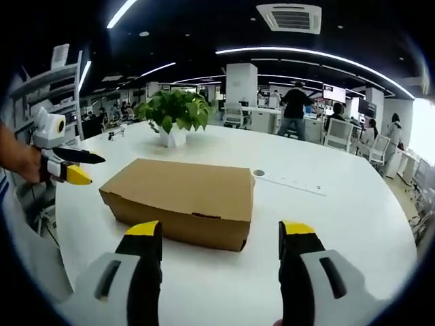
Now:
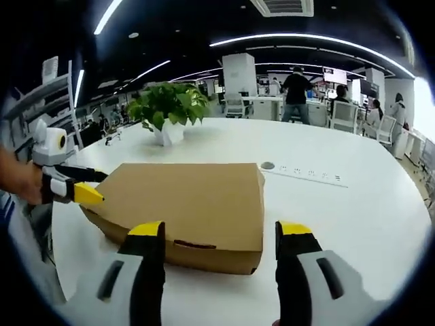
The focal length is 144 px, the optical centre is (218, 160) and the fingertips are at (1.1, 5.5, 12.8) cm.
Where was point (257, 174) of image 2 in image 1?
[249, 176]
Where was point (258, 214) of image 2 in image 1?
[248, 207]
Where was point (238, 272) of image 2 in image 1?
[229, 248]
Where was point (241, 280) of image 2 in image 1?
[232, 256]
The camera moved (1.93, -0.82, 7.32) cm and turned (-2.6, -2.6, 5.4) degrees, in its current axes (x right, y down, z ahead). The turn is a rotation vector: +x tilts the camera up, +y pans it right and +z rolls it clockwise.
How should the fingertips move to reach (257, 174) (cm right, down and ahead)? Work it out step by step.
Match in image 1: (249, 176)
Lens distortion: small
With the camera's turn undone = (249, 176) rotated by (2.6, 2.6, -5.4) degrees = (257, 166)
Shift in y = 166 - 174 = -8 px, too small to triangulate
Depth by eye ≈ 19.8 cm
Right of the camera ≈ 5.6 cm
Down from the camera ≈ 2.0 cm
Offset = (right, down, depth) - fingertips = (5.6, 2.0, 19.8) - (1.1, 5.5, 12.8) = (4.5, -3.5, 7.0) cm
Between the fingers? no
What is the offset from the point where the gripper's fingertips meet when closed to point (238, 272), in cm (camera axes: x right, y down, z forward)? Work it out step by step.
Match in image 1: (229, 248)
Lens distortion: too large to triangulate
Depth by eye ≈ 14.0 cm
Right of the camera ≈ 2.6 cm
Down from the camera ≈ 14.3 cm
Offset = (right, down, depth) - fingertips = (2.6, 14.3, 14.0) - (1.1, 5.5, 12.8) = (1.5, 8.8, 1.2) cm
Between the fingers? no
